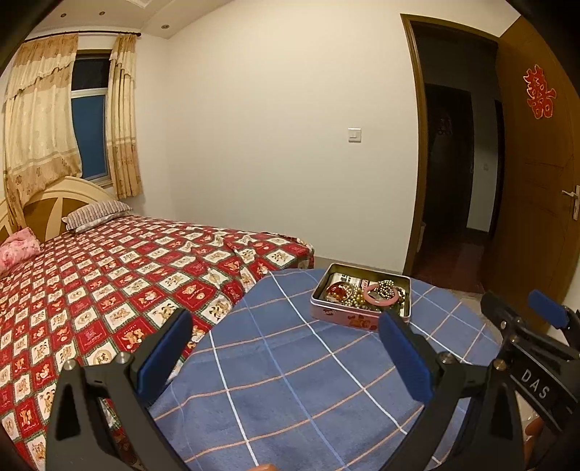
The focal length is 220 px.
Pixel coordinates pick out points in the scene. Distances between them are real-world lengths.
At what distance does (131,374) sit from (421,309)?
0.514 meters

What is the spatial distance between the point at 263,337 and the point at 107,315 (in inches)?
15.52

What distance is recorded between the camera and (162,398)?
0.244 metres

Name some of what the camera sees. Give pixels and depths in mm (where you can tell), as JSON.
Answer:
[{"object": "open pink tin box", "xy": [328, 312], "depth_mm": 408}, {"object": "blue checked cloth", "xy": [283, 380], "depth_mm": 297}, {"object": "red patterned sheet", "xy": [108, 283], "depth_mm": 549}, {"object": "pink bangle", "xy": [381, 297]}]

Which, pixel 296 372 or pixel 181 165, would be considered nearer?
pixel 296 372

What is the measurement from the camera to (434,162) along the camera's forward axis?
2254 millimetres

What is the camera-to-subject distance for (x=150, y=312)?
424 millimetres

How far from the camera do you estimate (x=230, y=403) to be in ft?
0.818

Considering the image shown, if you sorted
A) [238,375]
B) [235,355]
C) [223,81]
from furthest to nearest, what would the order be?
[223,81] > [235,355] > [238,375]

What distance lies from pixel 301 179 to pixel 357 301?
4.206 ft

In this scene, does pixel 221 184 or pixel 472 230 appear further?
pixel 472 230

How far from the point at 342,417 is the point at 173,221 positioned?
132.3cm

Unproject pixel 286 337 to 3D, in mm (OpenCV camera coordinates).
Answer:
(6, 164, 383)

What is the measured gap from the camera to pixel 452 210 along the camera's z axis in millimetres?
2339

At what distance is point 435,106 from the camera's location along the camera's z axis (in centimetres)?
193.9

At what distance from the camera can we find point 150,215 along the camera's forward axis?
6.941ft

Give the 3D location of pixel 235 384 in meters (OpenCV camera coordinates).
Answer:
(-0.072, 0.206, 0.282)

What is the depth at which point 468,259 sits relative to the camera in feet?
5.861
